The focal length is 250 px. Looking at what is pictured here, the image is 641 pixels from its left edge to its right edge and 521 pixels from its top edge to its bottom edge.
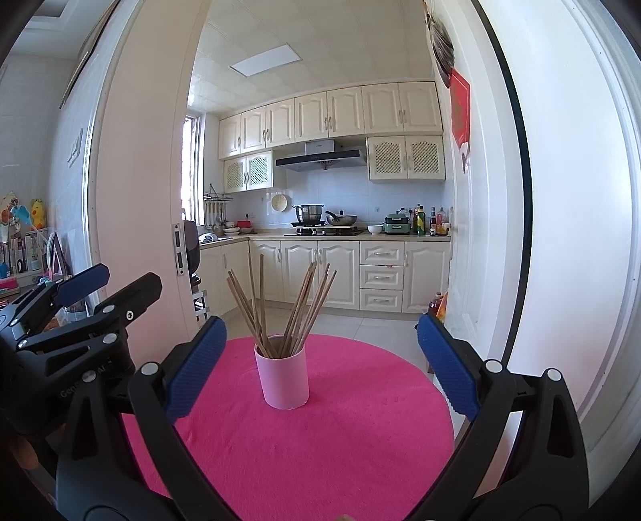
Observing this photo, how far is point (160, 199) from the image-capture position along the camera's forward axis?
0.514 metres

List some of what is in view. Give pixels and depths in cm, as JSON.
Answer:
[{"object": "pink table", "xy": [320, 432], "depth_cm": 28.3}]

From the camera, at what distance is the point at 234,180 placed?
2862 mm

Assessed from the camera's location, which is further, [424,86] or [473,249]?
[424,86]

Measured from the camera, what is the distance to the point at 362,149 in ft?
7.776

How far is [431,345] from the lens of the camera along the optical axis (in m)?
0.093

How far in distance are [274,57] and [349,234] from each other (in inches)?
70.12

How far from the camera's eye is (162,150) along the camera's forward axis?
1.628 feet

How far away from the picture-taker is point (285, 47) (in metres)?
1.418

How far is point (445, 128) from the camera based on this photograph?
1.812m

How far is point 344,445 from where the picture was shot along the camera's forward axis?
0.257 metres

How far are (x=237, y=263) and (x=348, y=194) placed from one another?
1.382m

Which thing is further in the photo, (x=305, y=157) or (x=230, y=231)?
(x=230, y=231)

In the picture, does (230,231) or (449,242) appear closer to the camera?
(449,242)

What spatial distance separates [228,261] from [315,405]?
2.131 metres

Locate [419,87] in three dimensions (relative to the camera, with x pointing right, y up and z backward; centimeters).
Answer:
(92.9, 152.7, -186.2)

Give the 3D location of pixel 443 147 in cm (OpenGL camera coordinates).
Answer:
(114.0, 93.4, -198.6)

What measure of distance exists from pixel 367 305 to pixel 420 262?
63.6 centimetres
